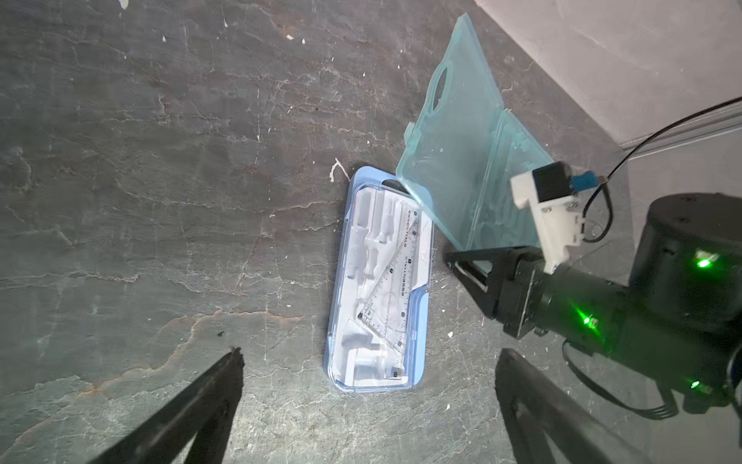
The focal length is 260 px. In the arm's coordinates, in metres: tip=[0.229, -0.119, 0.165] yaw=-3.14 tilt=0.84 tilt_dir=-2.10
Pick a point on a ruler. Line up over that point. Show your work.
Ruler: at (382, 314)
Going straight down, the gripper lands at: (283, 321)
Gap right in the image ≈ 0.089 m
Gap up in the image ≈ 0.003 m
Image right, in the arm's axes = (cos(yaw), sin(yaw)) = (cos(-3.14), sin(-3.14)) = (-1.000, -0.002)
Image up, in the arm's axes = (-sin(yaw), cos(yaw)) = (0.002, -1.000)
Move = gap right × image right + gap up × image up = 0.089 × (-1.000, -0.002) + 0.003 × (0.002, -1.000) = (-0.089, -0.003) m
New position = tip + move = (0.229, -0.119) + (-0.089, -0.003) = (0.140, -0.122) m
Length of the move = √((-0.089)² + (-0.003)²) = 0.089 m
Lined up to begin with (within 0.02 m)? 0.089 ≥ 0.02, so no
